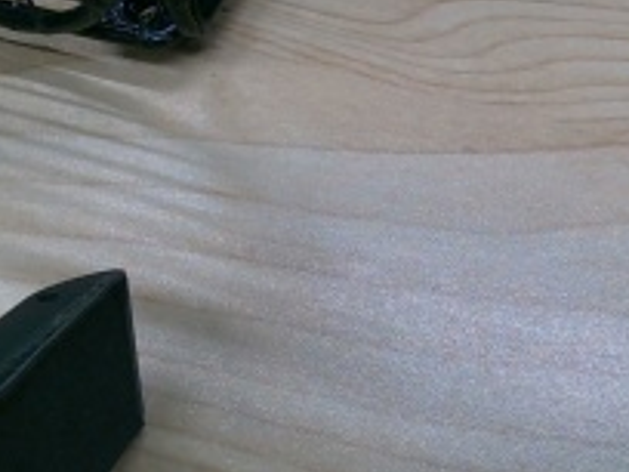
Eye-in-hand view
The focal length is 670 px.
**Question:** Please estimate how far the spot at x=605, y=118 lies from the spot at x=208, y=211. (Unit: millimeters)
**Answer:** ~74 mm

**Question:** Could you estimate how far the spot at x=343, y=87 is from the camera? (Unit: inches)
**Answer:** ~5.0 in

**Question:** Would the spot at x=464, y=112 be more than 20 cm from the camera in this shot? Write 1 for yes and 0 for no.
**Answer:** 0

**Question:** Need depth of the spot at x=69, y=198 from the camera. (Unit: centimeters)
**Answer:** ~12.0 cm

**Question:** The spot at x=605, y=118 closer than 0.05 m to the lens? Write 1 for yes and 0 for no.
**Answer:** 0

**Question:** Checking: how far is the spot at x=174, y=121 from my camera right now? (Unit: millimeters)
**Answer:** ~127 mm

